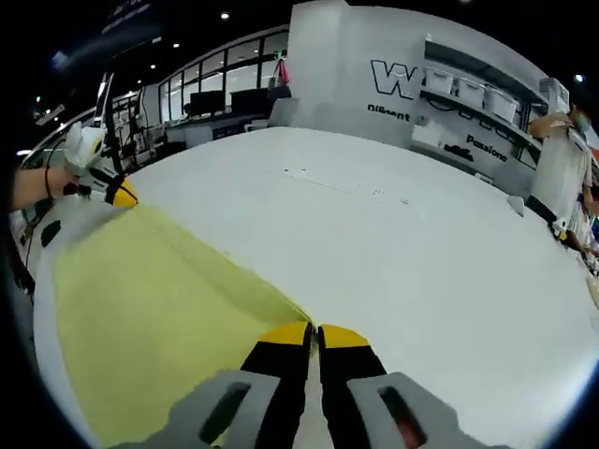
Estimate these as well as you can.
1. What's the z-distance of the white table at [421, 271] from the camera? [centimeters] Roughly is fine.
That's 18 centimeters.
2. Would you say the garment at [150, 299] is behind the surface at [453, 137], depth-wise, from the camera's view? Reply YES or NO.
NO
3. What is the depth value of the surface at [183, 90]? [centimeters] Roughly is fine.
I'd say 333 centimeters.
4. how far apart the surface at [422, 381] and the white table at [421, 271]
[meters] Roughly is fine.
About 0.11 meters.
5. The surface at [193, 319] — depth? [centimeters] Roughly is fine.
Estimated at 12 centimeters.
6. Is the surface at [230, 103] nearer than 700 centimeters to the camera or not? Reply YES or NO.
YES
